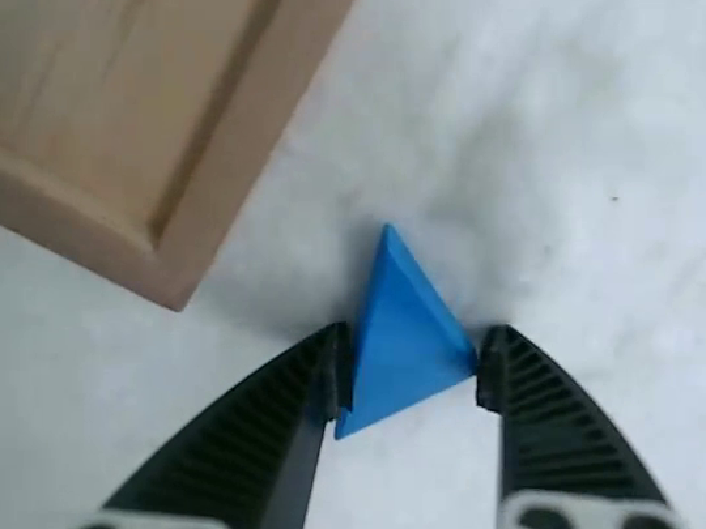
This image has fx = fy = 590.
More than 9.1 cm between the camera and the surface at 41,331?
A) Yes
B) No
A

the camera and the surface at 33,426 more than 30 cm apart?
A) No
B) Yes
A

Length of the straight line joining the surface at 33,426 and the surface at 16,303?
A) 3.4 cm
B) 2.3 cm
A

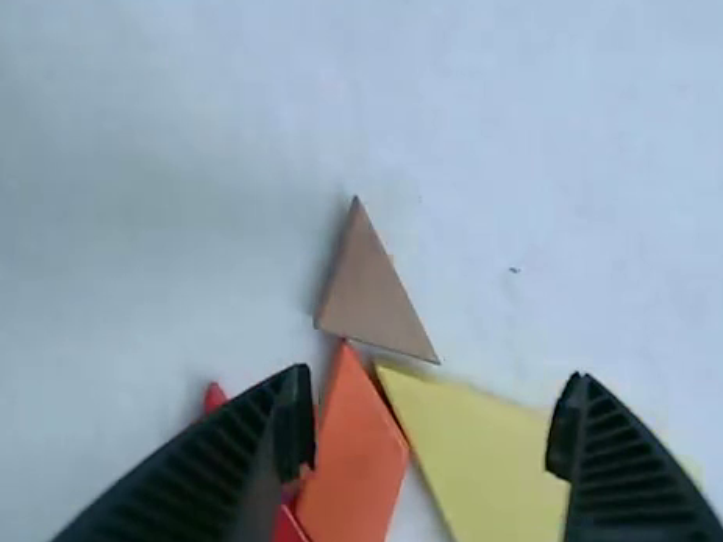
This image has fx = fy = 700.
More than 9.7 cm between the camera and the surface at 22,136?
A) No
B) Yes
B

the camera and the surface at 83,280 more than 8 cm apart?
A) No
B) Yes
B

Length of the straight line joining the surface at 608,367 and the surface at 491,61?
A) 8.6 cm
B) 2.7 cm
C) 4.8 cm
A

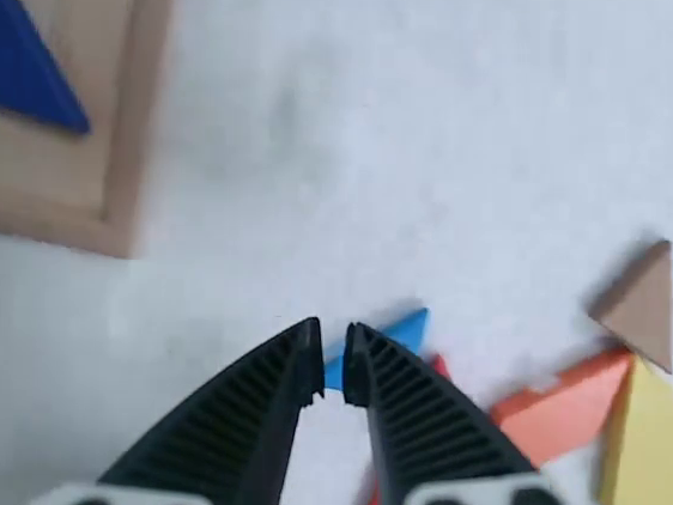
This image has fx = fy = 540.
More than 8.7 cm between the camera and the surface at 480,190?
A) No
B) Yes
B

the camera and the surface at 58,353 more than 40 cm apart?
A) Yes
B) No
B

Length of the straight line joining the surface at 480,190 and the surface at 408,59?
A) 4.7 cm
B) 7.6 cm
A

